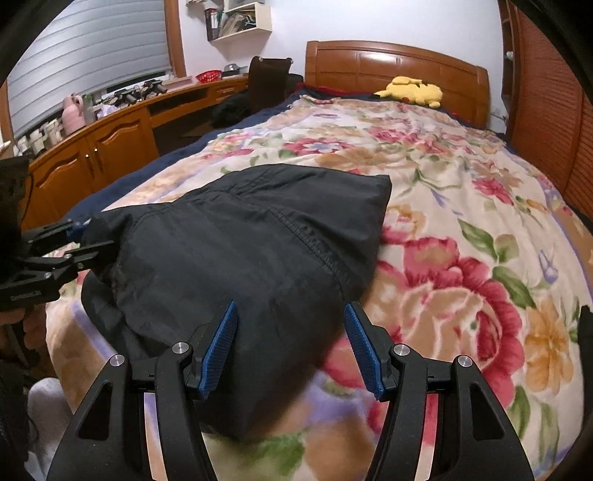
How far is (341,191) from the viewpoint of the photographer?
0.741ft

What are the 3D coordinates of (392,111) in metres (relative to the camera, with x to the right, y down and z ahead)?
(0.599, -0.784, 1.062)

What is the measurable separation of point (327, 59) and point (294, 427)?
2.02 meters

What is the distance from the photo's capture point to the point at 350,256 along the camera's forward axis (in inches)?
8.03

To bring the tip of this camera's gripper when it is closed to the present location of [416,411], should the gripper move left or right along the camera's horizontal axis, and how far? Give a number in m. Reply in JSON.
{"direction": "right", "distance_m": 0.032}

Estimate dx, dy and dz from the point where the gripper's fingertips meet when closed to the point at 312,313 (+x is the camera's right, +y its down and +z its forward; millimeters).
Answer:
(15, 11, 24)

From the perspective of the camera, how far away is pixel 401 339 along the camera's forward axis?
0.629 feet

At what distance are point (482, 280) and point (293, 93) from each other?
1.62 metres

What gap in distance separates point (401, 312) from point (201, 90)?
1678 millimetres

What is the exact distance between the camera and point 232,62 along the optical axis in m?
1.67

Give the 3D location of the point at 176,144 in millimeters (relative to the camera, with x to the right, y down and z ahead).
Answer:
(-727, -652, 1243)

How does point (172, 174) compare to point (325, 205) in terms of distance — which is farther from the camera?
point (172, 174)

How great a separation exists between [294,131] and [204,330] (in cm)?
78.9

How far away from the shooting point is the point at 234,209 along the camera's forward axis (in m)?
0.19

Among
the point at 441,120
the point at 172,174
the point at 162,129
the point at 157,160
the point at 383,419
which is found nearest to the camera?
the point at 383,419

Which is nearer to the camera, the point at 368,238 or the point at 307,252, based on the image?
the point at 307,252

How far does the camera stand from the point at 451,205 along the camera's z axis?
0.36m

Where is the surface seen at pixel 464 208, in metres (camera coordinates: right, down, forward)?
(0.348, -0.075, 0.350)

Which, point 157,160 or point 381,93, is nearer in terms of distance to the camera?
point 157,160

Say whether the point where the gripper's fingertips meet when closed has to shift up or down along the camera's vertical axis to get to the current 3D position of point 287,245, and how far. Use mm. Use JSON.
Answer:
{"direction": "up", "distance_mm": 37}

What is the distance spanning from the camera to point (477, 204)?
1.157 feet

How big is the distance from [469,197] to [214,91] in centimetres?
163.7

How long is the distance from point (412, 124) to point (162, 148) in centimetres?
139.3

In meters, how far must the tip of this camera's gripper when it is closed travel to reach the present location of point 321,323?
0.04

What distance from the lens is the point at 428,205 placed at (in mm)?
358

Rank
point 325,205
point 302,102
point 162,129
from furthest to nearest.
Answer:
point 302,102
point 162,129
point 325,205

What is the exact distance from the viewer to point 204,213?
0.18 meters
